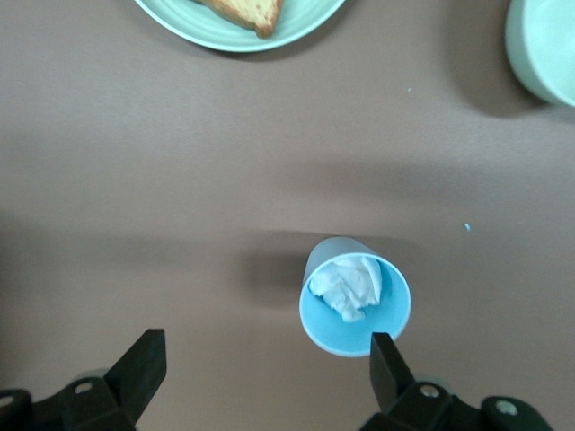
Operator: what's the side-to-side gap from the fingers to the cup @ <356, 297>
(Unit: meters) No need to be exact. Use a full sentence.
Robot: To line the gripper up with the cup @ <356, 297>, it needs to move 0.06 metres to the right.
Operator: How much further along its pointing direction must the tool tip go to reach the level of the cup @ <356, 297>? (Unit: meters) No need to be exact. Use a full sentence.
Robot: Looking down the gripper's axis, the fingertips are behind the cup @ <356, 297> by 0.12 metres.
